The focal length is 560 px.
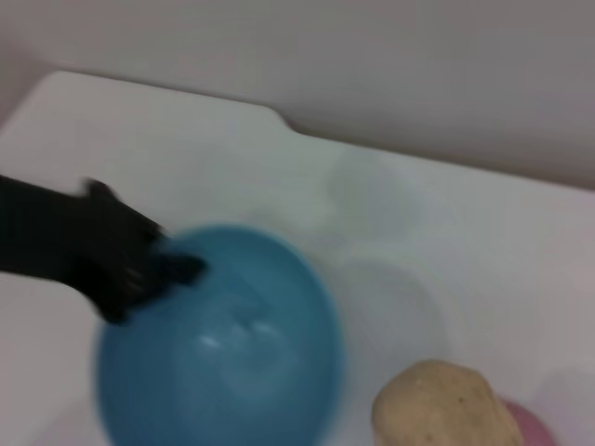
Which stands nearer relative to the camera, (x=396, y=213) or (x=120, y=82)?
(x=396, y=213)

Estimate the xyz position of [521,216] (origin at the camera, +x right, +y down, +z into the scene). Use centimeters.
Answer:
(15.6, -0.6, 40.8)

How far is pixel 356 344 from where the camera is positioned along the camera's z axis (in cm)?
40.4

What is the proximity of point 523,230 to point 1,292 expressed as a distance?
19.50 inches

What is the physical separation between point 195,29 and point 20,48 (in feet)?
1.124

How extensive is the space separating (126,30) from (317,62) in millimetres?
212

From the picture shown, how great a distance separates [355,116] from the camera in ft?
1.648

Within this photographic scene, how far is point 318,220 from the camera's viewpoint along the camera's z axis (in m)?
0.473

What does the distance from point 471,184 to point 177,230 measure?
26.8 centimetres

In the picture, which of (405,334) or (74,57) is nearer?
(405,334)

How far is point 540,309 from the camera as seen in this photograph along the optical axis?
37.0 cm

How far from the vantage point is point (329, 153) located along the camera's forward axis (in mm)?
506

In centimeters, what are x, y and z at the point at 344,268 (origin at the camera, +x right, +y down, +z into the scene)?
(3.2, 3.5, 43.9)

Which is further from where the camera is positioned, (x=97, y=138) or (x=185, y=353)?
(x=97, y=138)

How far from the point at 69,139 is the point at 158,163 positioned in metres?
0.152

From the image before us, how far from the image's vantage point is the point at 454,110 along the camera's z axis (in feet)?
1.405

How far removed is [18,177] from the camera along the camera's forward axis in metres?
0.666

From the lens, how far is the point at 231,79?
21.49 inches

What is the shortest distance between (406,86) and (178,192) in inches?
9.79

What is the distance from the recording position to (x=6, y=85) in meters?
0.809

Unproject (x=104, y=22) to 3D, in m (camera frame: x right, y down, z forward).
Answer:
(-0.194, -0.196, 0.553)
